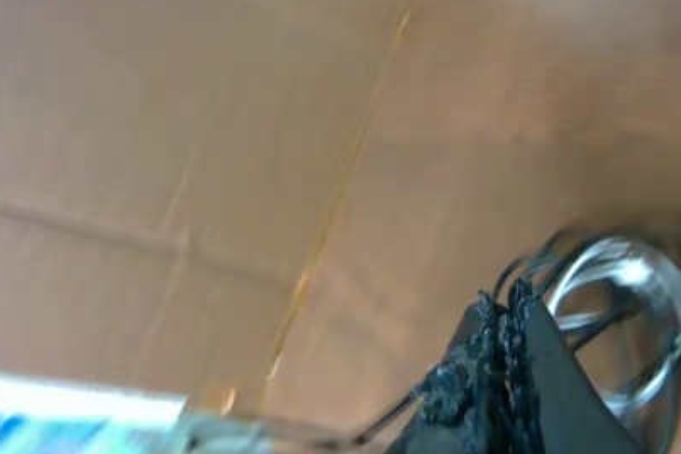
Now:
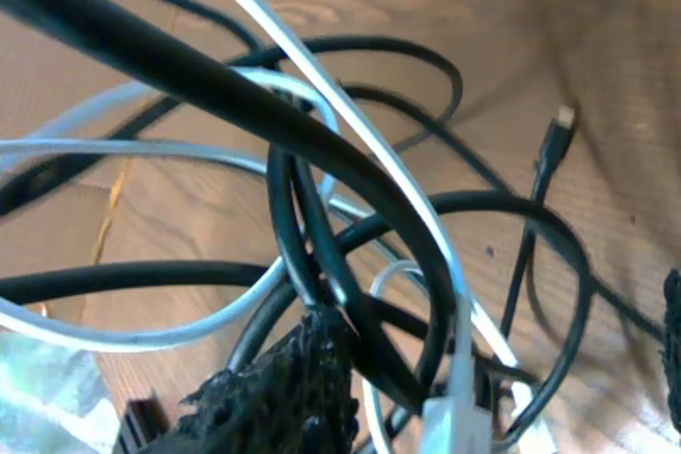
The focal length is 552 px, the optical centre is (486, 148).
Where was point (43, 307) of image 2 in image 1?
[231, 390]
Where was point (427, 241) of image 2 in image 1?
moved
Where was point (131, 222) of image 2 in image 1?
[312, 317]
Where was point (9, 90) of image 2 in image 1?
[229, 190]
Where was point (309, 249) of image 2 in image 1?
moved
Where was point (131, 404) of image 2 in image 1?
out of view
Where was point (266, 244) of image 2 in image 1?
hidden
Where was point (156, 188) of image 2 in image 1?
[340, 287]
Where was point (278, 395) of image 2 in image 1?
on the gripper
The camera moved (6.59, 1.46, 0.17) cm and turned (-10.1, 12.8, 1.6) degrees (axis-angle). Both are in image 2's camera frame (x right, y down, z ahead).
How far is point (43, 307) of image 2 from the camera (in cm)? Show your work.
In image 1: (231, 390)
Lens distortion: small
With the camera's turn undone = (231, 390) rotated by (10.1, -12.8, -1.6) degrees = (91, 314)
Disparity in x = 91 - 43 = 48 px
Pixels from centre = 91 - 486 = -395 px
Depth = (focal length * move right - pixels from centre * move ahead) / disparity = (552 * 6.59 - (-395) * 0.17) / 48 = (3637.68 - (-67.15)) / 48 = 3704.83 / 48 = 77.2 cm
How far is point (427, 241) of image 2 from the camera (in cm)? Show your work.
In image 1: it moved, so can't triangulate
Estimated depth ≈ 11.1 cm
